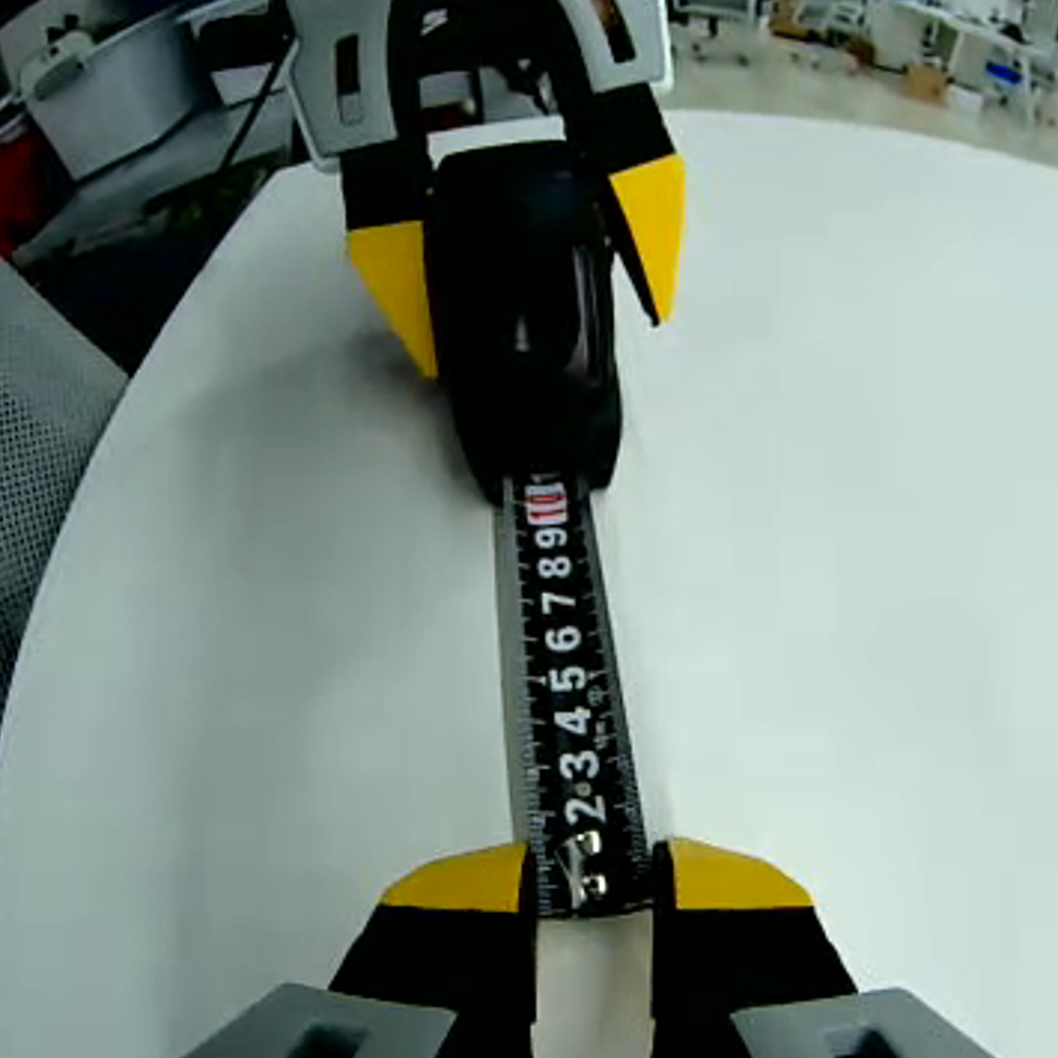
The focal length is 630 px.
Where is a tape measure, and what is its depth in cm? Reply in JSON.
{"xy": [585, 832], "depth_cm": 11.7}
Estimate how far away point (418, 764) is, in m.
0.140
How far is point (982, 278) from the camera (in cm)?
25.8
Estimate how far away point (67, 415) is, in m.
0.221
